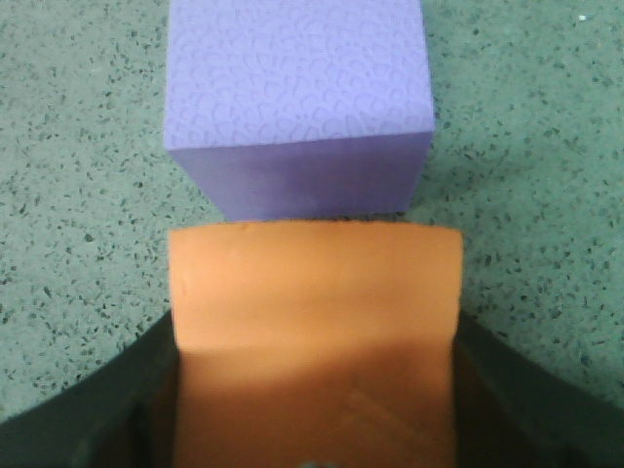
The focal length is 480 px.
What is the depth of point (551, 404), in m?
0.071
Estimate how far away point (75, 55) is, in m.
0.190
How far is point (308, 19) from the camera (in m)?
0.113
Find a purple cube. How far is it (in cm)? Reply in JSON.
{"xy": [299, 102], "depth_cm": 10.7}
